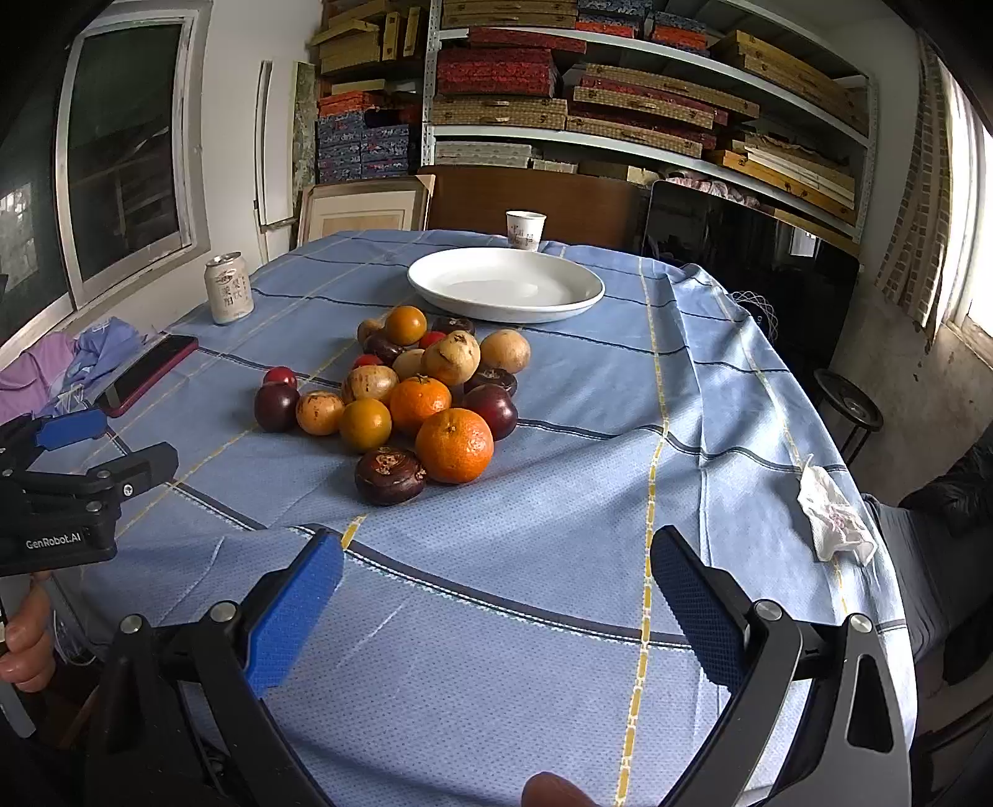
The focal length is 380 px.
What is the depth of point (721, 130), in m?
1.023
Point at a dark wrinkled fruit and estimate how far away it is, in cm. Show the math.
Pixel: (390, 476)
Endpoints: (357, 489), (419, 462)
Apparent size = sqrt((419 - 357)**2 + (489 - 462)**2) = 68 px
Physical size ~ 4.0 cm
Distance = focal length * physical size / apparent size = 380 * 4.0 / 68 = 22.4 cm
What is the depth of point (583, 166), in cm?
129.3
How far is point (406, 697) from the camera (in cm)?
12.5
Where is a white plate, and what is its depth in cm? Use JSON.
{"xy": [506, 286], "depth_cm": 52.4}
